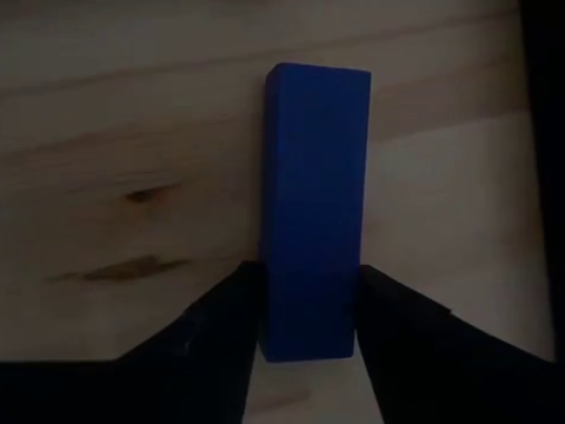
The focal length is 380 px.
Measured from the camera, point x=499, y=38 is 4.2 inches away.
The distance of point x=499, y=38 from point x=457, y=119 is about 1.0 inches.
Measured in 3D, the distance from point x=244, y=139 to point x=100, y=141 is 1.3 inches.
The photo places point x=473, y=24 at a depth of 4.1 inches.
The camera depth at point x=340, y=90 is 3.7 inches.
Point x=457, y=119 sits 4.2 inches from the camera.
